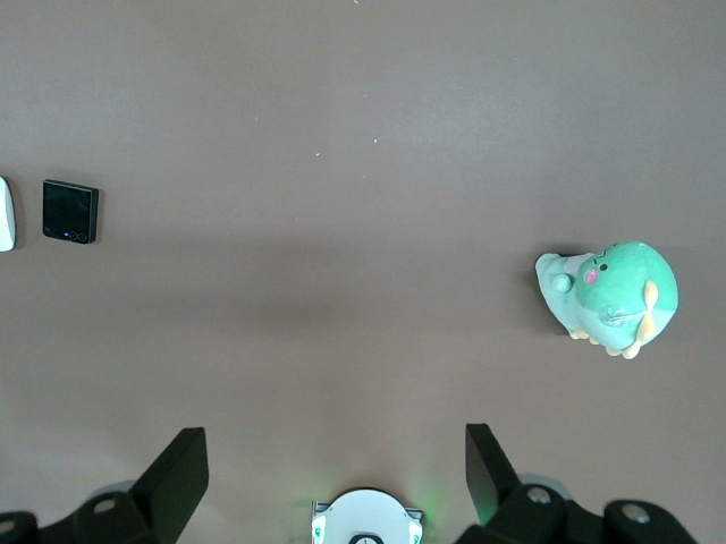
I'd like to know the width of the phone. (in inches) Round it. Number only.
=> 3
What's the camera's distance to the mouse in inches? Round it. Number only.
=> 25
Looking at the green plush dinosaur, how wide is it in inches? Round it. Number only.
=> 6
